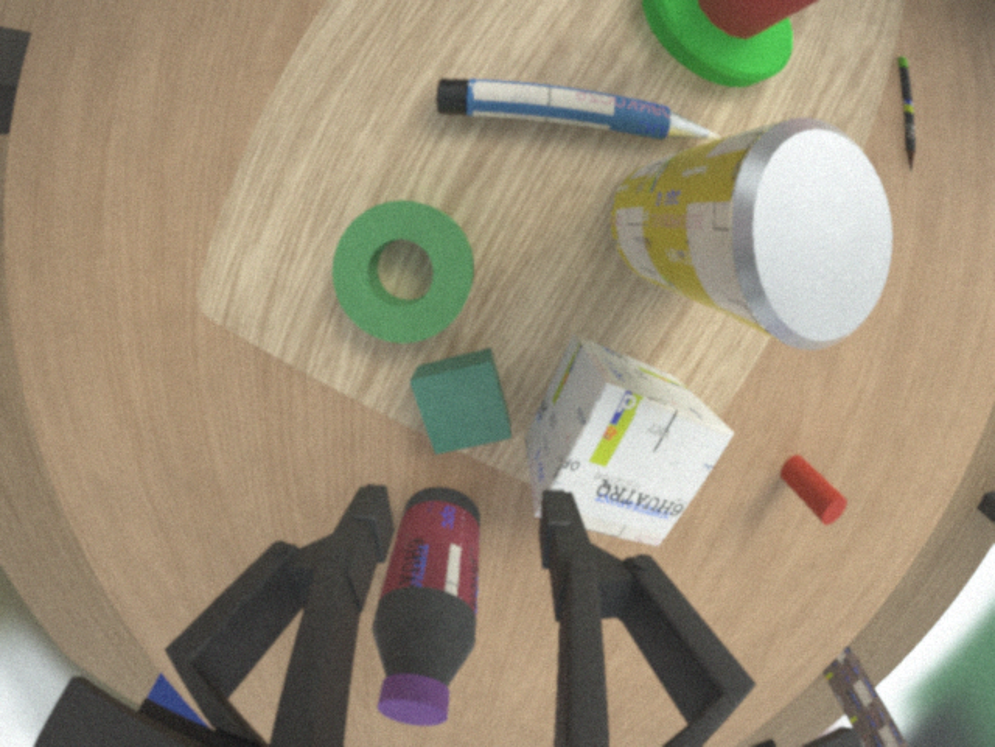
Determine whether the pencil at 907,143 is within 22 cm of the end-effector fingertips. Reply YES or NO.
NO
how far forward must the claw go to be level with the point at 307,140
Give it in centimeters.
11.3 cm
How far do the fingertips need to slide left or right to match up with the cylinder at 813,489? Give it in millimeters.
right: 222 mm
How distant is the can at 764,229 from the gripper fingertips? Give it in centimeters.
11.5 cm
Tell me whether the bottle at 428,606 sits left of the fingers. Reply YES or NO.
YES
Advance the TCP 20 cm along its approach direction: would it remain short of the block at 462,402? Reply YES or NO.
NO
